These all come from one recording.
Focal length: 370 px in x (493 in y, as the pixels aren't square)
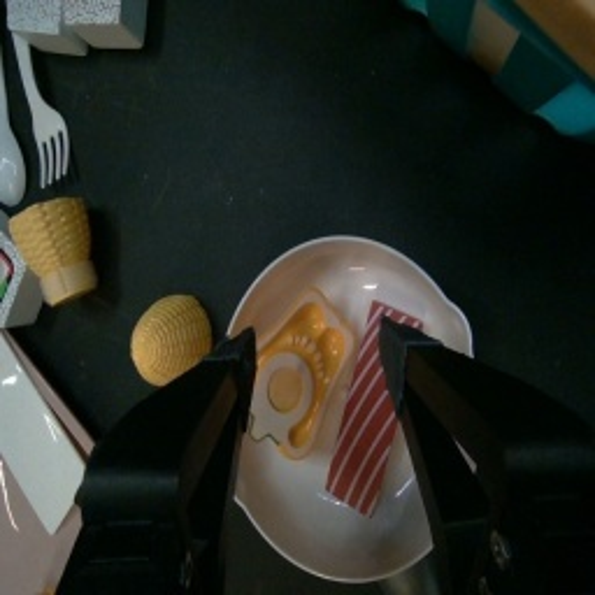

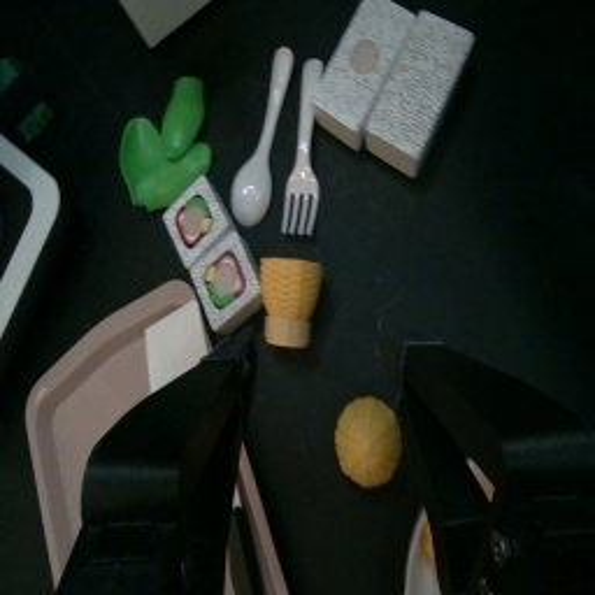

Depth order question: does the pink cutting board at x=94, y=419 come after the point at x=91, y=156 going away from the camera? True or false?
False.
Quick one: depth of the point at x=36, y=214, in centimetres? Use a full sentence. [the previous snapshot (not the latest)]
From the lens, the point at x=36, y=214 is about 18.7 cm away.
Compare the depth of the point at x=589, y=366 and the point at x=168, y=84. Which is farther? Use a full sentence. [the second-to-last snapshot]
Out of the point at x=589, y=366 and the point at x=168, y=84, the one further from the camera is the point at x=168, y=84.
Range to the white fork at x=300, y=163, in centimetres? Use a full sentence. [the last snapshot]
Judging by eye, the white fork at x=300, y=163 is 25.0 cm from the camera.
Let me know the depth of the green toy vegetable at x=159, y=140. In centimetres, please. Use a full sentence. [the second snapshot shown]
The green toy vegetable at x=159, y=140 appears at a camera distance of 27.7 cm.
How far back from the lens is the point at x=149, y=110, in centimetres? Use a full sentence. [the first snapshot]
From where the picture was taken, the point at x=149, y=110 is about 20.4 cm away.
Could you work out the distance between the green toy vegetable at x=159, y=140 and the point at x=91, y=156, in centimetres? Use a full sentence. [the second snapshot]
The direct distance between the green toy vegetable at x=159, y=140 and the point at x=91, y=156 works out to 7.6 cm.
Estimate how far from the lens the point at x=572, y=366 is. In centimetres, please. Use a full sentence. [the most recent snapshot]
The point at x=572, y=366 appears at a camera distance of 19.8 cm.
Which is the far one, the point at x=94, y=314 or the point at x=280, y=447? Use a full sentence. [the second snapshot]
Between the point at x=280, y=447 and the point at x=94, y=314, the one that lies farther from the camera is the point at x=94, y=314.
